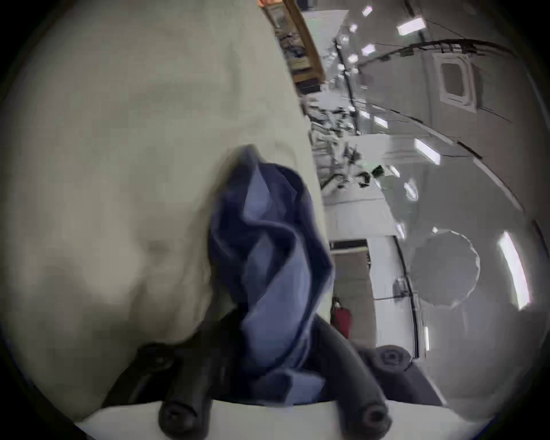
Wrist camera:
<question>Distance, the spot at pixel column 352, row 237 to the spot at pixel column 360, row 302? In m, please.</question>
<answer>2.02m.</answer>
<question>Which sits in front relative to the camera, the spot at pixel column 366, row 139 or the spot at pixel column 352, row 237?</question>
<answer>The spot at pixel column 352, row 237.</answer>
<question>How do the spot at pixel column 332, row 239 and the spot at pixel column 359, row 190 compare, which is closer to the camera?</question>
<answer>The spot at pixel column 332, row 239.</answer>
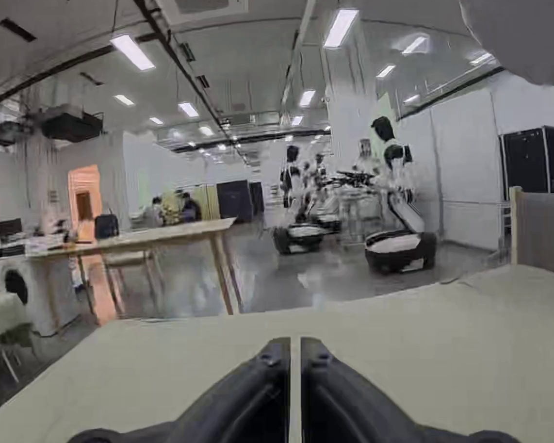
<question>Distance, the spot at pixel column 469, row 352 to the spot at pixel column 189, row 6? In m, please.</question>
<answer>3.74m.</answer>
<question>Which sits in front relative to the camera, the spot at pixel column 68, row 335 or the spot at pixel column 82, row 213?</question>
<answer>The spot at pixel column 68, row 335.</answer>
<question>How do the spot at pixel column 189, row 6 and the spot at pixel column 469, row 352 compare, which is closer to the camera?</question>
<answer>The spot at pixel column 469, row 352.</answer>
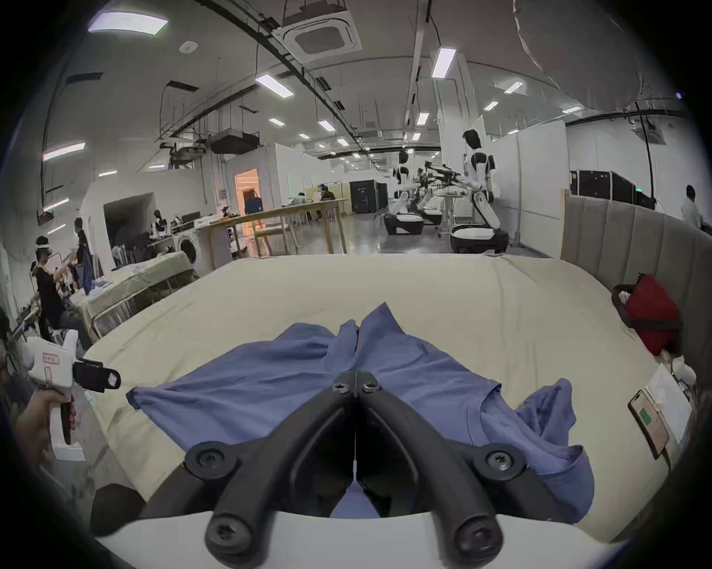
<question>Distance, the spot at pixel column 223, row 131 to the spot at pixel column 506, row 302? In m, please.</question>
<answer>7.30m.</answer>
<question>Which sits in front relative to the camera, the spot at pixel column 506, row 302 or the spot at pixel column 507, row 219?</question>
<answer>The spot at pixel column 506, row 302.</answer>
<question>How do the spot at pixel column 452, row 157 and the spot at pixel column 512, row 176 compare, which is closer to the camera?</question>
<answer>The spot at pixel column 512, row 176.</answer>
